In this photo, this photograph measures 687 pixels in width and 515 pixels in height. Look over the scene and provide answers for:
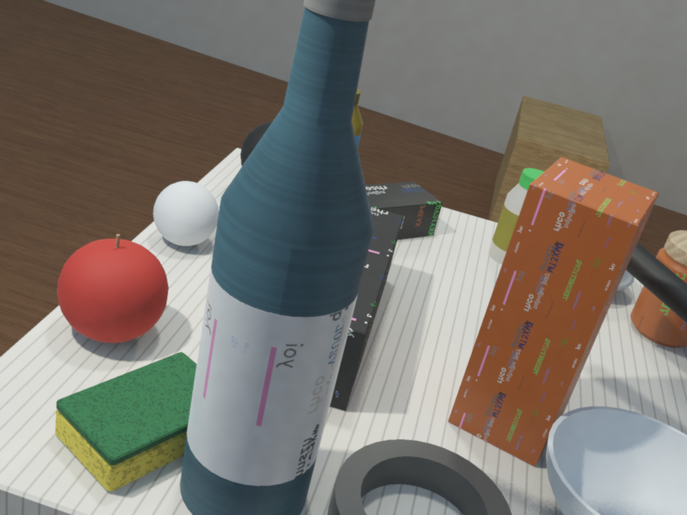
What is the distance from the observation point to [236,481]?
0.426m

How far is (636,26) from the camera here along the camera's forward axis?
325.1 centimetres

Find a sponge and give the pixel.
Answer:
[129,420]

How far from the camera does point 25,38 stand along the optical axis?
3715mm

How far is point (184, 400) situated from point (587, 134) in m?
2.648

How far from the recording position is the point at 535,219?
0.487m

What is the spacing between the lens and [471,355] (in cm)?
54.2

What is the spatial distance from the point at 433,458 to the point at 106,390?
0.206 m

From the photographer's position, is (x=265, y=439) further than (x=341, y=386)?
No

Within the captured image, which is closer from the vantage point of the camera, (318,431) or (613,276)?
(318,431)

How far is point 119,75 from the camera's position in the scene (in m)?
3.533

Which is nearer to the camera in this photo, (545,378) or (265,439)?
(265,439)

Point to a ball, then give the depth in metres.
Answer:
[186, 213], 0.676 metres

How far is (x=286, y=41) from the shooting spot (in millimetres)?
3870

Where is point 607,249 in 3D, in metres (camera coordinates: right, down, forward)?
(0.156, -0.004, 0.472)

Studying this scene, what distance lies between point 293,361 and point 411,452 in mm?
147

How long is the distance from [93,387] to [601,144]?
261.1cm

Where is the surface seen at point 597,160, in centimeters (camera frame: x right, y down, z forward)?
(84.6, -32.3, 266.8)

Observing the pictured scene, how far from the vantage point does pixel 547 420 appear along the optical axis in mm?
530
